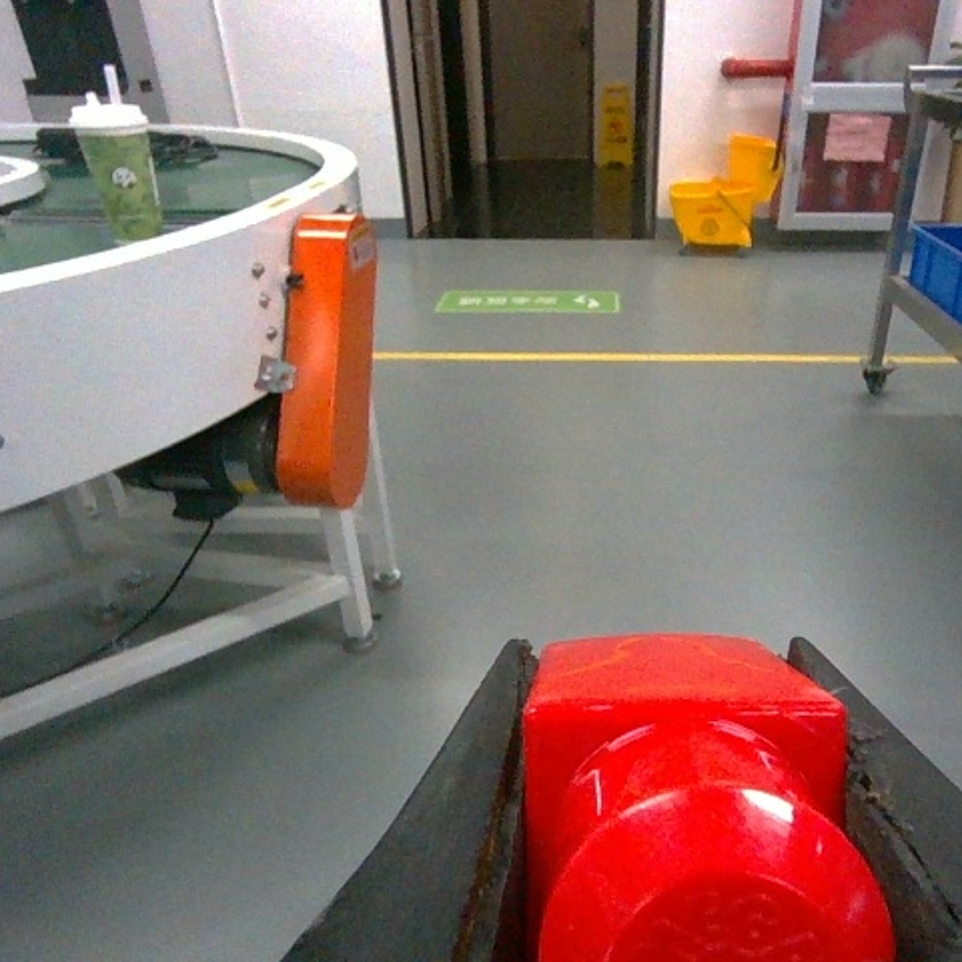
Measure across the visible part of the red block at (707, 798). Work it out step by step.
True span ≈ 3.1 cm
Opposite edges: (526, 798), (842, 798)
Span in the image = 842 − 526 = 316 px
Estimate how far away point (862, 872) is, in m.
0.065
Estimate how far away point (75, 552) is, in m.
1.591
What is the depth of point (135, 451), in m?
0.999
